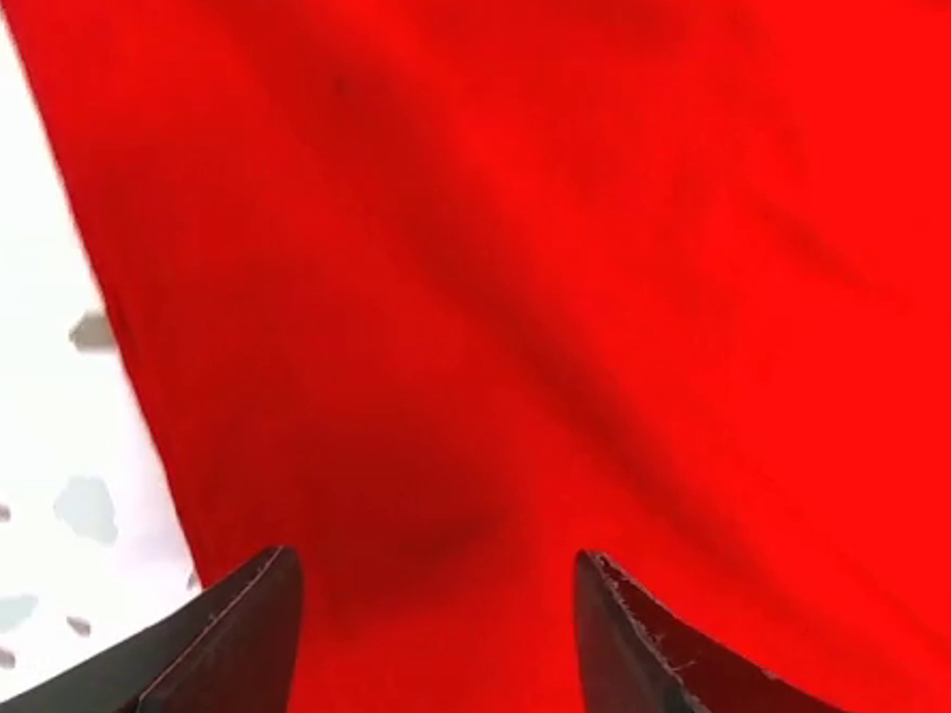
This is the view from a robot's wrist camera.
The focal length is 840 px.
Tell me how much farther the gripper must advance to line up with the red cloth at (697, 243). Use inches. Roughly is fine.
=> Around 2 inches.
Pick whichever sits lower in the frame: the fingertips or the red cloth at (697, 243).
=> The fingertips.
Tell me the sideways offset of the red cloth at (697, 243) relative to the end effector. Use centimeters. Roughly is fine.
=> 5 centimeters to the right.
